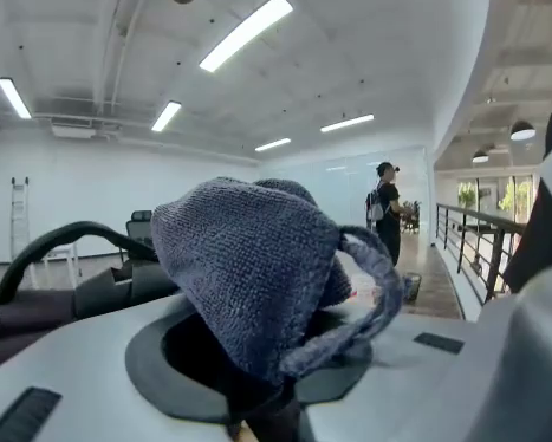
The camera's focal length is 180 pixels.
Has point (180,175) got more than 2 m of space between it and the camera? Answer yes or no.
Yes
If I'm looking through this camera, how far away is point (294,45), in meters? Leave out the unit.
2.16
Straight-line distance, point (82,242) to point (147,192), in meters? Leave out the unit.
1.97
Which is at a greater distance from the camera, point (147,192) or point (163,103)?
point (147,192)
